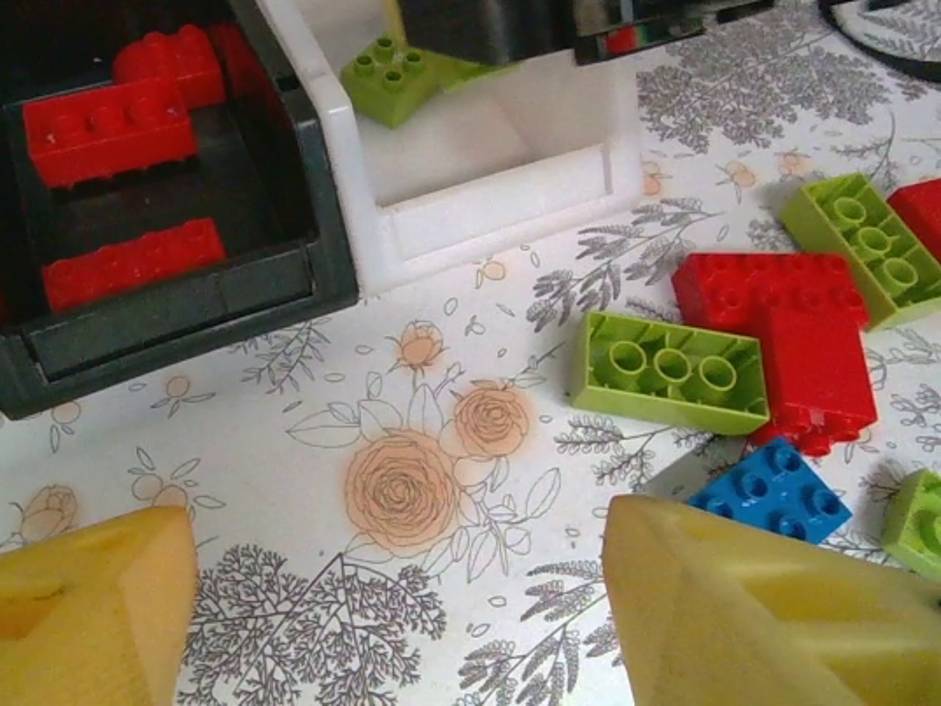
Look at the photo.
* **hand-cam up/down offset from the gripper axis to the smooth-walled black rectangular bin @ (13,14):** 51 mm up
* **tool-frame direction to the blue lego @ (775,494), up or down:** down
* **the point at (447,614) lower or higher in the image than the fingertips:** lower
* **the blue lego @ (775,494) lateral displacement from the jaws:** 124 mm right
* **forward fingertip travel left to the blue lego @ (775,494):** 99 mm
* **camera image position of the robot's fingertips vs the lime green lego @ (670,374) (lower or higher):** lower
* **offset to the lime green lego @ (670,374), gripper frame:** 101 mm right; 65 mm down; 141 mm forward
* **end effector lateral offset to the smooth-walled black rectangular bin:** 157 mm left
